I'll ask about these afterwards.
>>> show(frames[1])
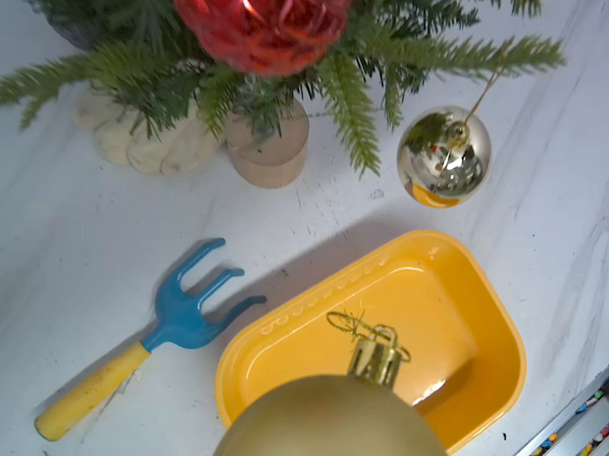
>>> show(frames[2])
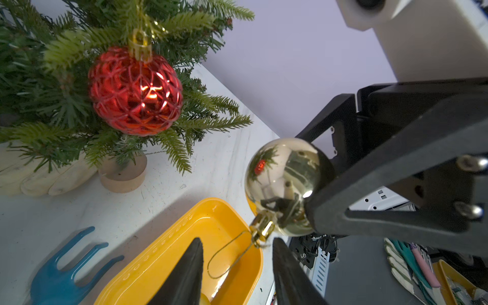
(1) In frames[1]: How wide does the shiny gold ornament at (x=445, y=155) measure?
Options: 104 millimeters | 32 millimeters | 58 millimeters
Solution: 58 millimeters
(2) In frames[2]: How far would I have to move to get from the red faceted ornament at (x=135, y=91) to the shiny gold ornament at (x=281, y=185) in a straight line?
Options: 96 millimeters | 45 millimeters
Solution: 96 millimeters
